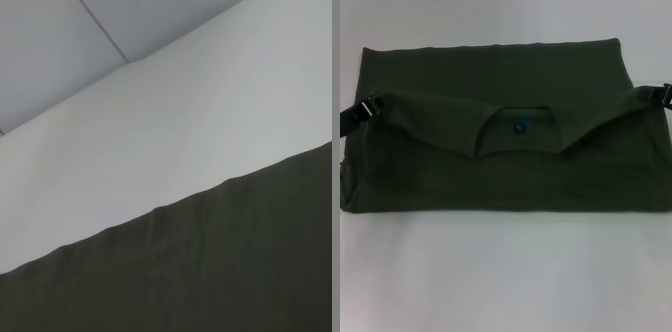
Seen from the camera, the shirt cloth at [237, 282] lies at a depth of 0.400 m.
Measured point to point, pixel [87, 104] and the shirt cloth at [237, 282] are 0.612 m apart.
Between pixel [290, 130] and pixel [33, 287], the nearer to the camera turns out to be pixel [290, 130].
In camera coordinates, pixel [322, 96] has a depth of 0.512 m.
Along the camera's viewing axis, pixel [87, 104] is 0.948 m out.
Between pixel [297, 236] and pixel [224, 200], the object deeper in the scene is pixel [224, 200].
